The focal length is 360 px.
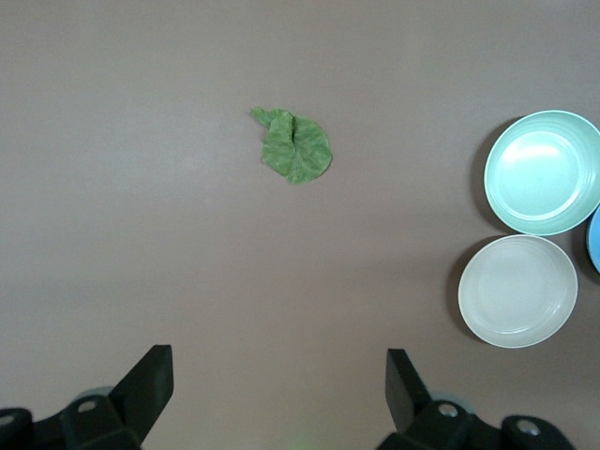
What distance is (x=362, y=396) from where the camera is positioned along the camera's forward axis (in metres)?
0.660

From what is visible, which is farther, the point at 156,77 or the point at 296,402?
the point at 296,402

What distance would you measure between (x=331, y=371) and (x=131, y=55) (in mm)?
633

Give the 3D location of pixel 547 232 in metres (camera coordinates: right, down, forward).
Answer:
(0.401, 0.005, 0.589)

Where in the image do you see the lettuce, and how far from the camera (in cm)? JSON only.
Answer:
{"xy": [298, 152], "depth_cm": 59.6}

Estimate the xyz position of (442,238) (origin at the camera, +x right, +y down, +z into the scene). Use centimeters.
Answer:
(23.6, 1.6, 61.6)

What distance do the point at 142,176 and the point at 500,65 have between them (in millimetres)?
610

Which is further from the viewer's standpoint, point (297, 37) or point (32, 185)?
point (32, 185)

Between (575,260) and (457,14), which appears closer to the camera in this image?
(457,14)

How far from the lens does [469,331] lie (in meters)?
0.638

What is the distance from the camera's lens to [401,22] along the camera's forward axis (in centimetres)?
56.7

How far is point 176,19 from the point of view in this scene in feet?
1.877

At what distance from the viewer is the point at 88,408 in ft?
0.346

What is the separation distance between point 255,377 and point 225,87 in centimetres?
50.5

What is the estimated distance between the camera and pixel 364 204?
2.002ft

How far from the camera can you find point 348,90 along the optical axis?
0.584 meters

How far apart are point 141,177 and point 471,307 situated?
1.975 ft

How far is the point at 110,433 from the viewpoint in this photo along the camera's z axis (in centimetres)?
9.1

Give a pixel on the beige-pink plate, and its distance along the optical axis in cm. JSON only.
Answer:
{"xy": [517, 292], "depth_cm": 62.1}

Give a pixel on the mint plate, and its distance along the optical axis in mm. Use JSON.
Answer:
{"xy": [544, 171], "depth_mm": 590}
